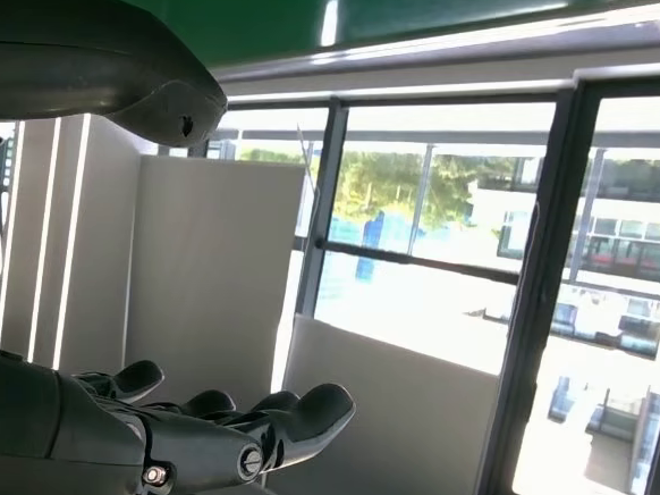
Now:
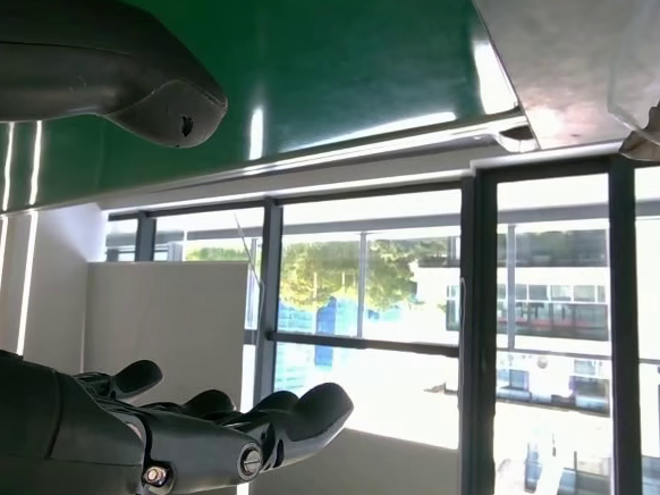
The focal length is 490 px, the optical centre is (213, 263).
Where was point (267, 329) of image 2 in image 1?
[317, 238]
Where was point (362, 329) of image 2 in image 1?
[412, 246]
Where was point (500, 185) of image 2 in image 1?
[604, 101]
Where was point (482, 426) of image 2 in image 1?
[528, 359]
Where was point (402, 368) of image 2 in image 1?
[451, 290]
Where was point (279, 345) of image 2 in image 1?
[327, 255]
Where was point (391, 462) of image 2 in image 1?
[425, 380]
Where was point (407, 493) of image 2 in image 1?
[436, 410]
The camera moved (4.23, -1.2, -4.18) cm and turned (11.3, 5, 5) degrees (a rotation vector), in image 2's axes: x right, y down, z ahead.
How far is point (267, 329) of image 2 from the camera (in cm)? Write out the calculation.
In image 1: (317, 238)
Lens distortion: small
Corrected for the turn = (317, 238) rotated by (-11.3, -5, -5) degrees = (275, 328)
Parallax in x = 275 - 267 = 8 px, too small to triangulate
Depth by eye ≈ 328.1 cm
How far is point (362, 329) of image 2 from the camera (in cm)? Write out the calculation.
In image 1: (412, 246)
Lens distortion: small
Corrected for the turn = (412, 246) rotated by (-11.3, -5, -5) degrees = (367, 327)
Parallax in x = 367 - 362 = 5 px, too small to triangulate
Depth by eye ≈ 303.4 cm
